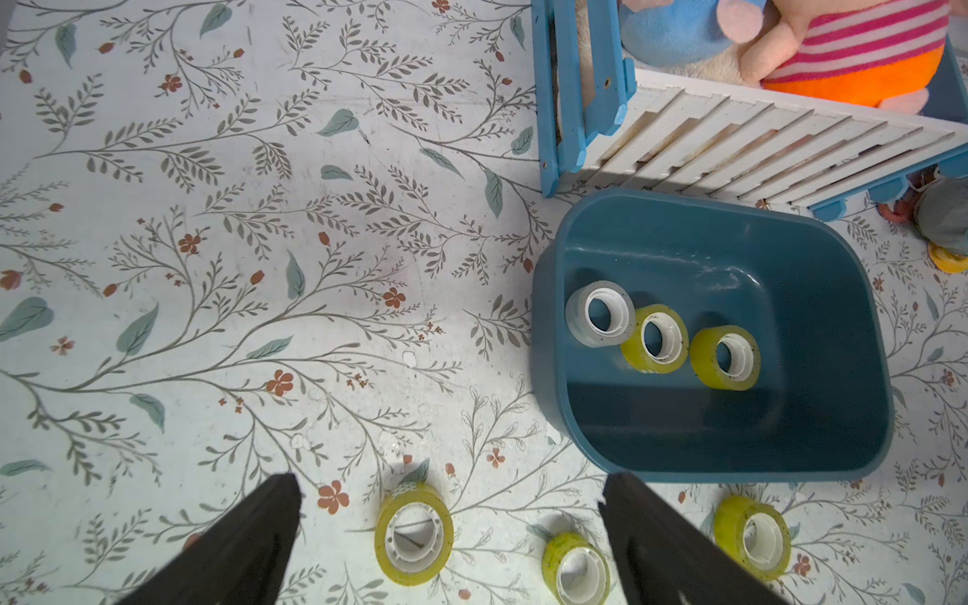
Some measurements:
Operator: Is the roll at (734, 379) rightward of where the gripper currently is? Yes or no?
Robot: yes
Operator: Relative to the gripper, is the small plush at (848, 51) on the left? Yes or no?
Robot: no
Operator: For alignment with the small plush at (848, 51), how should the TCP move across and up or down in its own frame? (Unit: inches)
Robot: You'd move 10.6 in to the right and 4.9 in up.
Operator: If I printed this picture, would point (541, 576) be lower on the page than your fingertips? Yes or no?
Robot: Yes.
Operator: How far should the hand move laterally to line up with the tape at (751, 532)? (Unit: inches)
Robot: Just about 8.8 in to the right.
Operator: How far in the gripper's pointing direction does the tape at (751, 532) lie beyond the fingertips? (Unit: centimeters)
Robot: 9.4 cm ahead.
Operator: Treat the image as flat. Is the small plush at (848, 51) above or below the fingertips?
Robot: The small plush at (848, 51) appears above the fingertips in the image.
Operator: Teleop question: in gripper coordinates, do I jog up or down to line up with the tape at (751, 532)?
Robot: For pointing at the tape at (751, 532), the required vertical shift in the gripper frame is down.
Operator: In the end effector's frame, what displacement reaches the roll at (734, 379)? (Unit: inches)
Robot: Using the gripper's own axes, the move from the fingertips to the roll at (734, 379) is 8.5 in to the right, 3.3 in down and 5.8 in forward.
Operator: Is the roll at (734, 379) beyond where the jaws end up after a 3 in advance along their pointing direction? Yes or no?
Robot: yes
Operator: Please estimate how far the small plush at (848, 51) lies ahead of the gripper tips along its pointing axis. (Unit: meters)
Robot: 0.219 m more.
